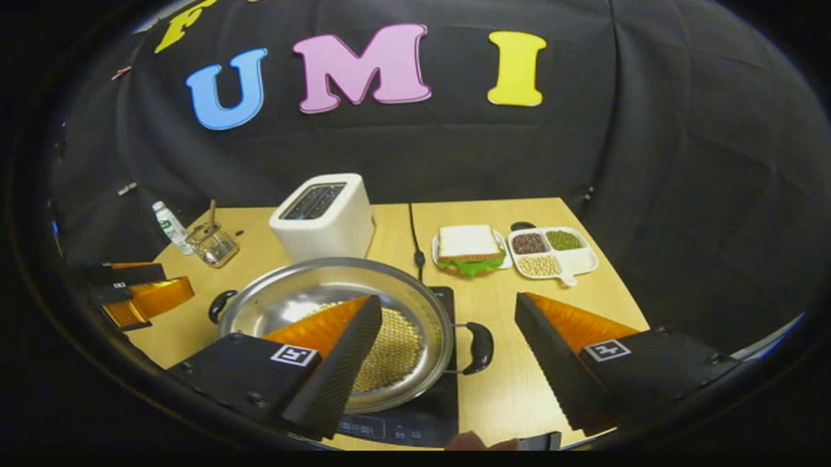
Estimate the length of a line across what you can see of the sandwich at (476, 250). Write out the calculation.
Actual span ≈ 10.5 cm
Edge pixels: (438, 250), (504, 250)
Apparent span = 504 − 438 = 66 px
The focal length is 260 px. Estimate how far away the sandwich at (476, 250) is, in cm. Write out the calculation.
Depth = focal length × actual span / apparent span = 260 × 10.5 / 66 = 41.4 cm
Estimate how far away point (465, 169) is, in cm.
67.9
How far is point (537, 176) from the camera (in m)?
0.711
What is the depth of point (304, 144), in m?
0.588
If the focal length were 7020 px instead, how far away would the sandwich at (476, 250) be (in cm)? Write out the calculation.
Depth = focal length × actual span / apparent span = 7020 × 10.5 / 66 = 1116.8 cm
